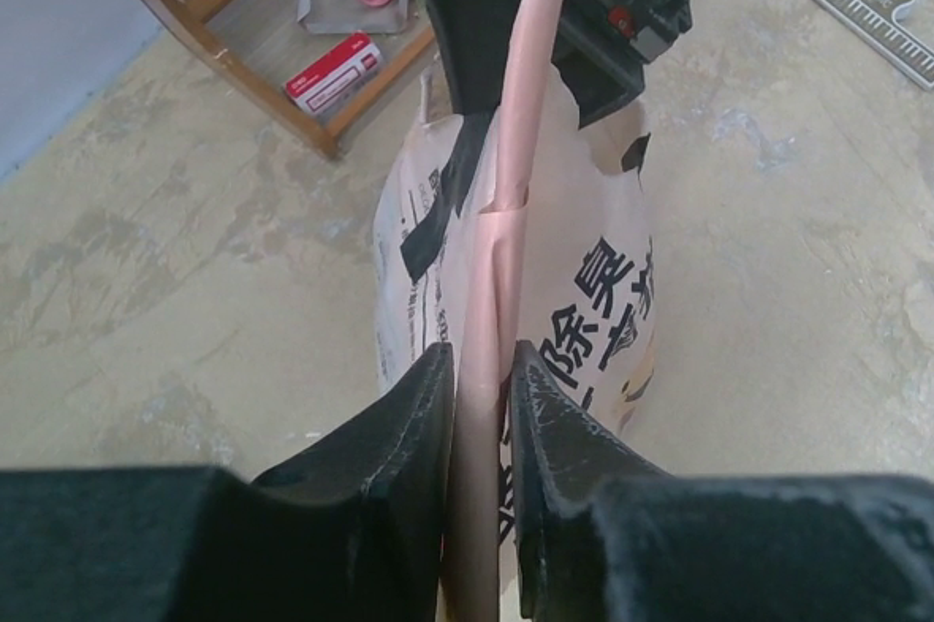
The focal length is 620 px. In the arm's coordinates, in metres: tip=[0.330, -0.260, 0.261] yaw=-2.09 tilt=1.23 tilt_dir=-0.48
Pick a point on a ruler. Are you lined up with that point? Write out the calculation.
Ruler: at (871, 3)
Spot straight below the gripper: (480, 354)
Offset right in the picture ~ 0.248 m
Offset up in the picture ~ 0.300 m
Picture right, in the arm's axes = (cos(yaw), sin(yaw)) = (cos(-2.09), sin(-2.09)) = (-0.496, -0.868)
Picture up, in the arm's axes = (-sin(yaw), cos(yaw)) = (0.868, -0.496)
Move = offset right * picture right + offset up * picture up = 0.248 * (-0.496, -0.868) + 0.300 * (0.868, -0.496) = (0.137, -0.364) m
Target = tip + move = (0.330, -0.260) + (0.137, -0.364) = (0.467, -0.624) m
Distance to move = sqrt(0.137**2 + (-0.364)**2) = 0.389 m
Lined up (within 0.02 m)? 0.389 >= 0.02, so no
